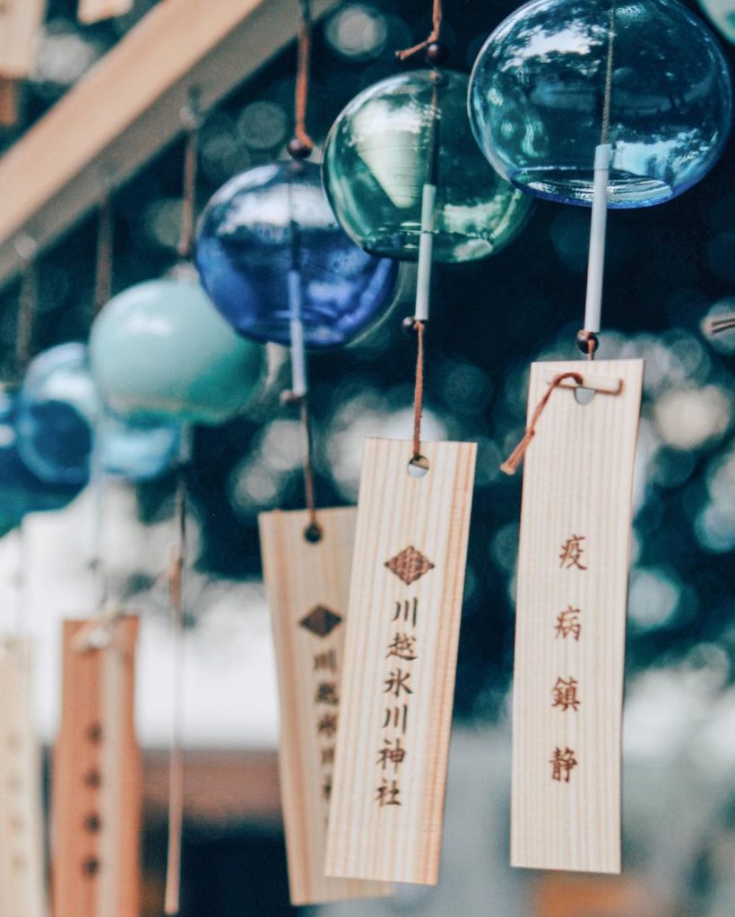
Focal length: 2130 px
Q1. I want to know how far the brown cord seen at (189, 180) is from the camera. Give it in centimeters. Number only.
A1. 103.4

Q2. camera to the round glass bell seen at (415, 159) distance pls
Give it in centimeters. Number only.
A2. 77.6

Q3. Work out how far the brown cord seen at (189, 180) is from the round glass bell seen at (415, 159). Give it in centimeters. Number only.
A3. 27.9

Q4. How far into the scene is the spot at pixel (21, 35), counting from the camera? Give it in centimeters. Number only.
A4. 116.8

